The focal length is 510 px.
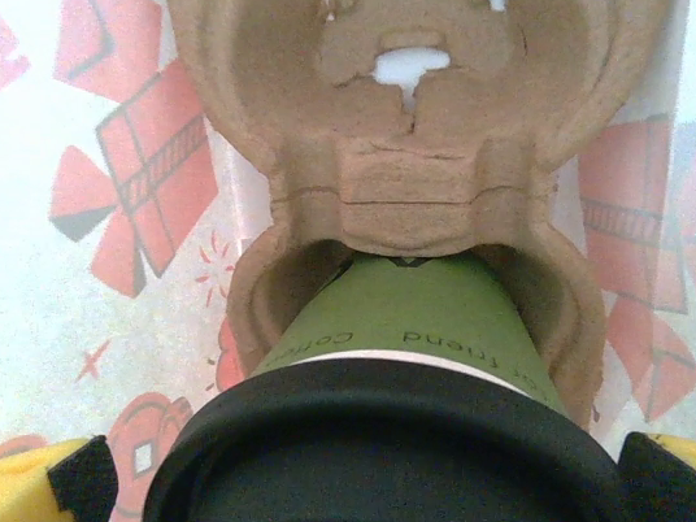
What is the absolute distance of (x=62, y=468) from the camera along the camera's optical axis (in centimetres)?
7.9

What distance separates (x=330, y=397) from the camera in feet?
0.228

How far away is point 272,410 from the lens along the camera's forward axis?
7.1cm

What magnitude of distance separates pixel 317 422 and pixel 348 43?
0.116 meters

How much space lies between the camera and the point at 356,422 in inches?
2.74

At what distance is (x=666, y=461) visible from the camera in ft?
0.252

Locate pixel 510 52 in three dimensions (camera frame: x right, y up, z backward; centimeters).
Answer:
(4.6, 5.9, -14.4)

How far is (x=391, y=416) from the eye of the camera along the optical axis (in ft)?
0.224

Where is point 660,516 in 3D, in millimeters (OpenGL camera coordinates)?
(50, -41, -79)

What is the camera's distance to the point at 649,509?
0.082 metres

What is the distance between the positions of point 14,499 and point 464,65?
143 millimetres

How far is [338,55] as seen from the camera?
0.150 m
